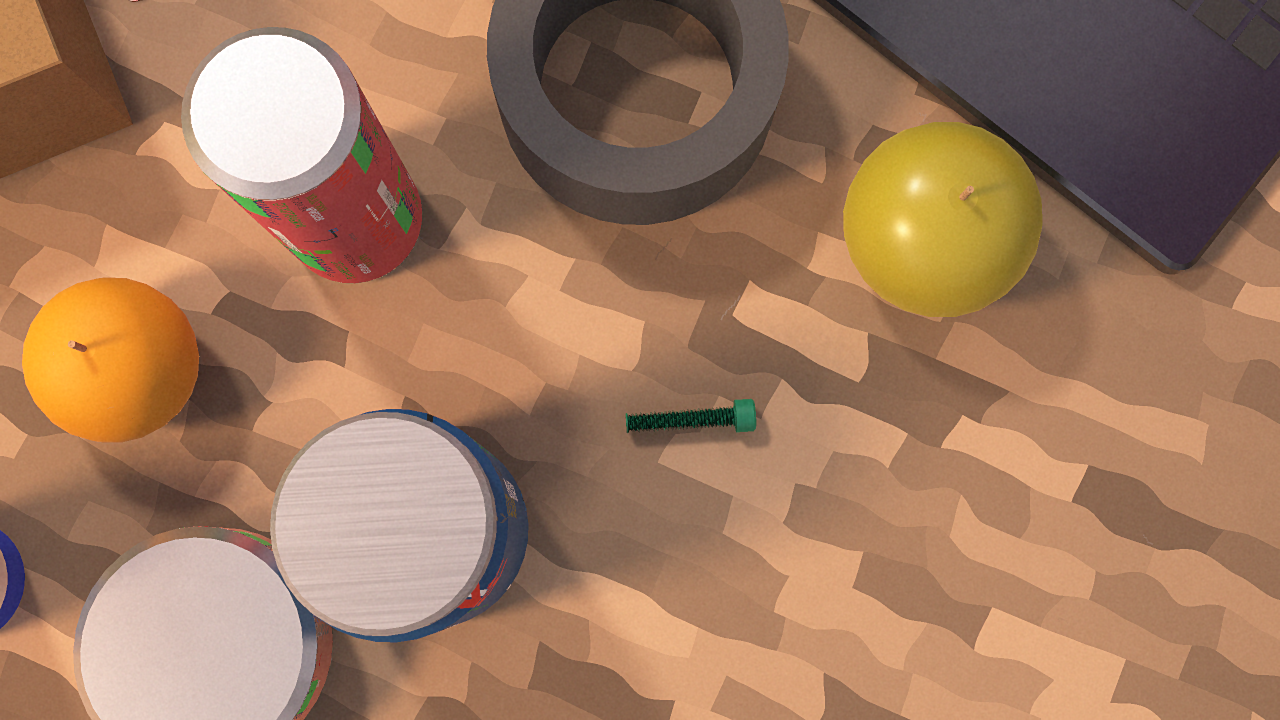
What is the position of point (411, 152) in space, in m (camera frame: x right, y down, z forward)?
(-0.089, -0.081, 0.544)

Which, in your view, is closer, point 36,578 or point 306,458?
point 306,458

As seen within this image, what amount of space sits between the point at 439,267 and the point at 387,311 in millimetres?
26

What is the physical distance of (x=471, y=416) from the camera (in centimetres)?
53.0

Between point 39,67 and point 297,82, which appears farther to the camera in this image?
point 39,67

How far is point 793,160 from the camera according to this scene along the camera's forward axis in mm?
545

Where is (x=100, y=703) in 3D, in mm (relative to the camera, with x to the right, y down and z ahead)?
(-186, 118, 480)

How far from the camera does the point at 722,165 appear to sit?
495mm

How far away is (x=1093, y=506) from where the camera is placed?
0.527m

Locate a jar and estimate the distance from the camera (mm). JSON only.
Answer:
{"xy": [397, 526], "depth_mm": 409}

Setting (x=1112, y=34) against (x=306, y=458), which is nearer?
(x=306, y=458)

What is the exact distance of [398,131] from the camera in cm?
54.6

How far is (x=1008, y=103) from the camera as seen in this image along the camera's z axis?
0.537m

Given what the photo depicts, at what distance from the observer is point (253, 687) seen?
1.577 feet

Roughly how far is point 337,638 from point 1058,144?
332mm

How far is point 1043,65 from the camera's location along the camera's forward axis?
0.539m

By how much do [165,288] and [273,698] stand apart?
16.5cm

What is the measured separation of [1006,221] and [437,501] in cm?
21.7
